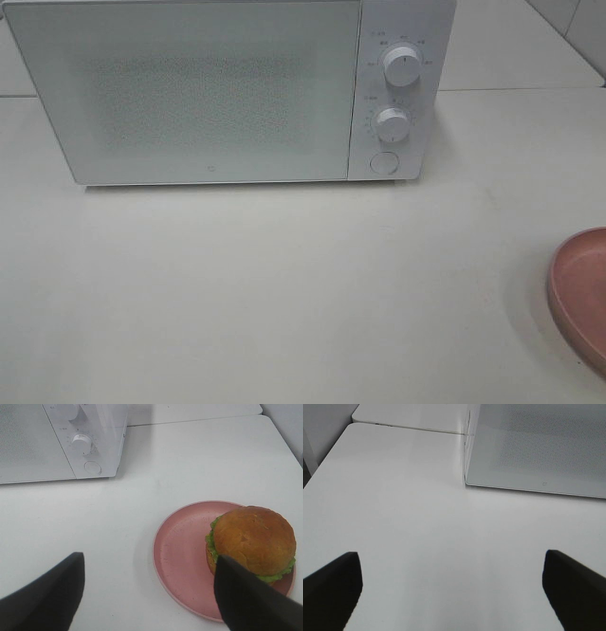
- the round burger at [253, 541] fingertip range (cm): 20.3
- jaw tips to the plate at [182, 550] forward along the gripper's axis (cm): 24.2
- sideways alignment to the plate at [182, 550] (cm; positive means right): +5.6
